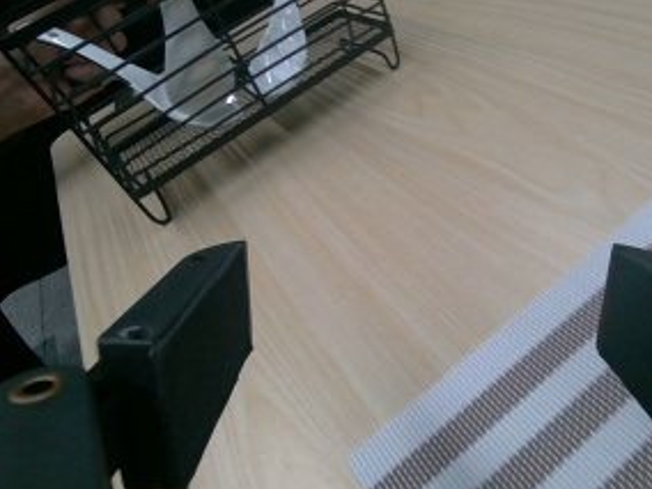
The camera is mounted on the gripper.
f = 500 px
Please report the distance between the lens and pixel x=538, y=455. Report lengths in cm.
15.0 centimetres

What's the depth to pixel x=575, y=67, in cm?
27.2 centimetres

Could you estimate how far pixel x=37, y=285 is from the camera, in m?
1.414 metres

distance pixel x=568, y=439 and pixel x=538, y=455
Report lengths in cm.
1.1 centimetres

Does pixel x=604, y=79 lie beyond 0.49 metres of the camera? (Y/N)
N

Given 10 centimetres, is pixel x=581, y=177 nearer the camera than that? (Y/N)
N

